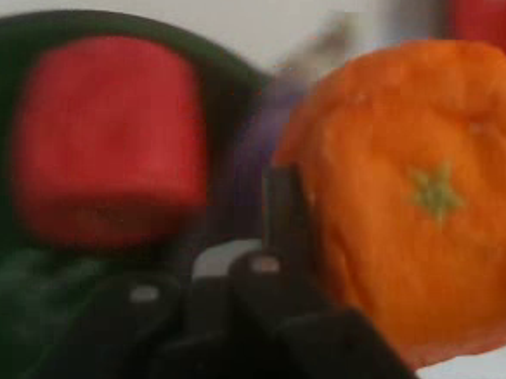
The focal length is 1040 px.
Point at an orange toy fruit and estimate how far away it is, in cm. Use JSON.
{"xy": [425, 147], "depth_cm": 16.8}
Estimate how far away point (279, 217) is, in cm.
16.2
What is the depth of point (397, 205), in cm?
16.1
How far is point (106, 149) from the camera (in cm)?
34.6
